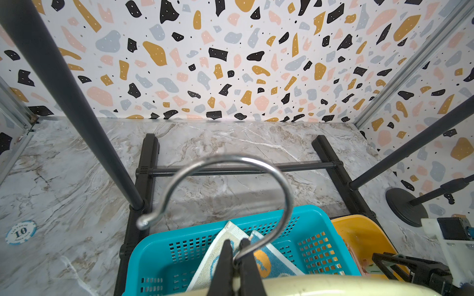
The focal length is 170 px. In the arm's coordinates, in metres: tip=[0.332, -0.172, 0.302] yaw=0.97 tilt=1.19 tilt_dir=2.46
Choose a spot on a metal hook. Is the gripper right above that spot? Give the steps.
Metal hook: at (269, 238)
Where the gripper would land: (201, 289)
Offset right in the image ≈ 0.016 m
Offset up in the image ≈ 0.002 m
Image right, in the arm's axes = (cos(yaw), sin(yaw)) = (cos(0.97), sin(0.97)) = (0.565, 0.825)
Image up, in the arm's axes = (-sin(yaw), cos(yaw)) = (-0.825, 0.565)
Move = offset right * image right + offset up * image up = 0.016 * (0.565, 0.825) + 0.002 * (-0.825, 0.565) = (0.007, 0.014) m
Target = tip + move = (0.332, -0.172) + (0.007, 0.014) = (0.339, -0.158) m
Distance to move = sqrt(0.007^2 + 0.014^2) = 0.016 m
Lined up (within 0.02 m)? 0.016 < 0.02, so yes
